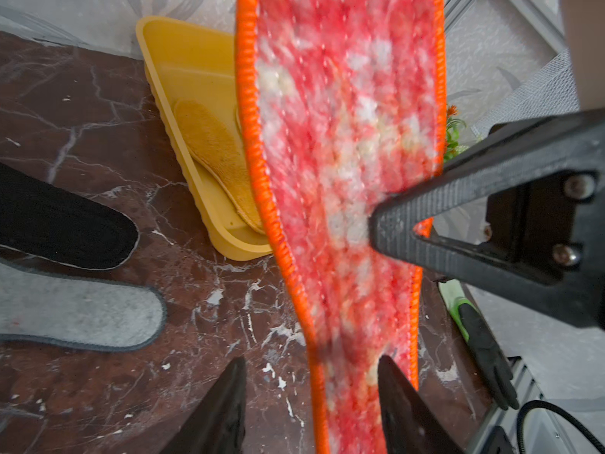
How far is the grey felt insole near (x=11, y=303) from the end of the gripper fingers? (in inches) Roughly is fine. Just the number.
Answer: 11
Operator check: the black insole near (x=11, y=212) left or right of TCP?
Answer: left
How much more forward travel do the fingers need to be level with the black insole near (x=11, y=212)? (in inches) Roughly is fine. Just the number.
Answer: 6
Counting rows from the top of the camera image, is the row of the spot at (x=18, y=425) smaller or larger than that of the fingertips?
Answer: larger
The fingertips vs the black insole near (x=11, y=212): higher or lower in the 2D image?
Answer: lower
